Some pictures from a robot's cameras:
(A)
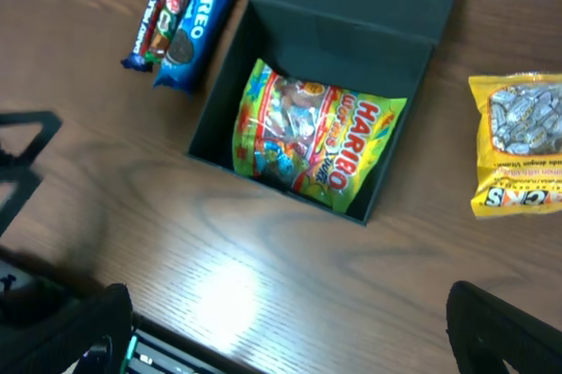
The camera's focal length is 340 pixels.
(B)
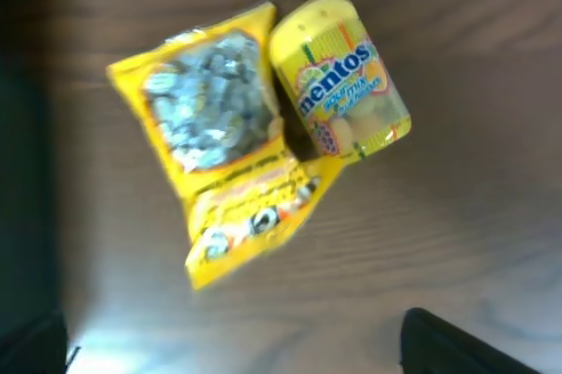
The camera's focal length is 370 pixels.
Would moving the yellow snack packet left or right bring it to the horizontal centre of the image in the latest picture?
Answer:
Right.
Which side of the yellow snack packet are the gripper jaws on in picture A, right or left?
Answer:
Left.
